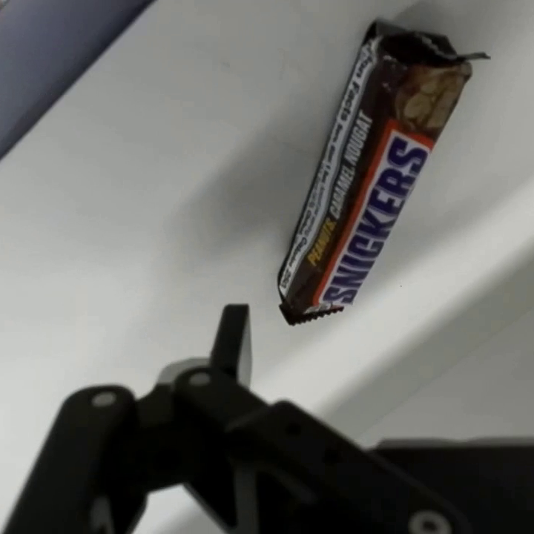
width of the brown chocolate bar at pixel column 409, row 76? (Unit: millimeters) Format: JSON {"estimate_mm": 31}
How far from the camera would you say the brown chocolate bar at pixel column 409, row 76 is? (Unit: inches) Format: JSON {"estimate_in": 5.9}
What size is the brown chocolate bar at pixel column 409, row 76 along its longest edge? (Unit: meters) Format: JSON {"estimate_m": 0.111}
